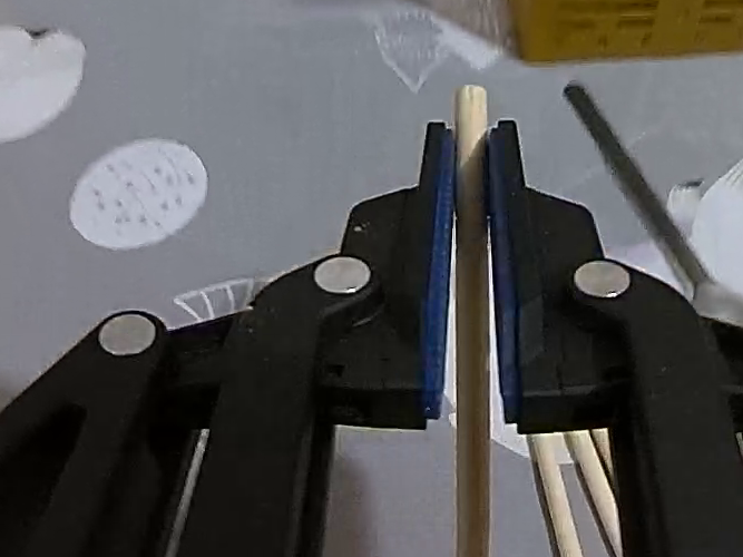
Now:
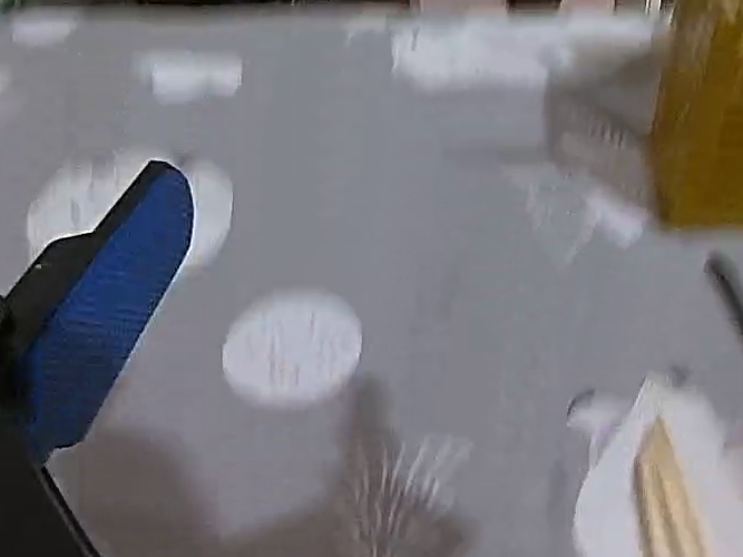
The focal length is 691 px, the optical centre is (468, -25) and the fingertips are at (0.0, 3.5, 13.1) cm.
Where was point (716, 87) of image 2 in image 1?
out of view
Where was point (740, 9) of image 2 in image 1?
out of view
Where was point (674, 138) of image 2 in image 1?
out of view
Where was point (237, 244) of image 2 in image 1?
[87, 103]
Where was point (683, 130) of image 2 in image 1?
out of view
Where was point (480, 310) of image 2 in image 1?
[327, 140]
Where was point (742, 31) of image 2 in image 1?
out of view
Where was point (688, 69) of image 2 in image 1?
out of view
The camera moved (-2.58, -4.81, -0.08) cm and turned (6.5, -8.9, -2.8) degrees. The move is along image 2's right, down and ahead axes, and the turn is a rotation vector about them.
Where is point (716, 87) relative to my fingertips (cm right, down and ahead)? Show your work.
In image 1: out of view, so can't triangulate
Depth: about 28.3 cm
Right of the camera: about 10.8 cm
Down from the camera: about 4.9 cm
Offset = (right, down, depth) - fingertips = (10.8, 4.9, 28.3) - (0.0, 3.5, 13.1) = (10.8, 1.4, 15.2) cm
Between the fingers? no
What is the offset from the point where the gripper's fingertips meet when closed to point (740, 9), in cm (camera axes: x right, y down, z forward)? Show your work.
In image 1: out of view, so can't triangulate
Depth: about 26.8 cm
Right of the camera: about 11.2 cm
Down from the camera: about 1.4 cm
Offset = (right, down, depth) - fingertips = (11.2, 1.4, 26.8) - (0.0, 3.5, 13.1) = (11.2, -2.1, 13.7) cm
Between the fingers? no
